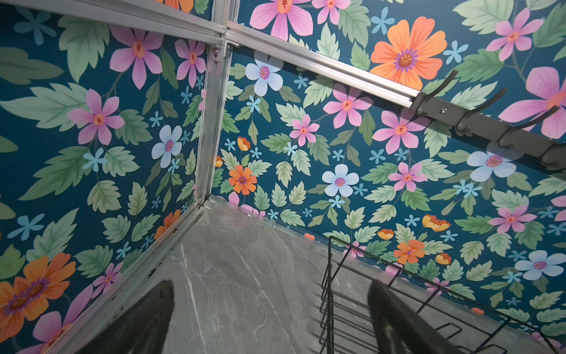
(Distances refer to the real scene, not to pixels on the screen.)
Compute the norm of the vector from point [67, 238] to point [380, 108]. 57.0 centimeters.
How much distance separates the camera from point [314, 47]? 39.2 centimeters.
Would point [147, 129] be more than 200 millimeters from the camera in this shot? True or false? True.
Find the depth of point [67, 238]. 27.2 centimeters.
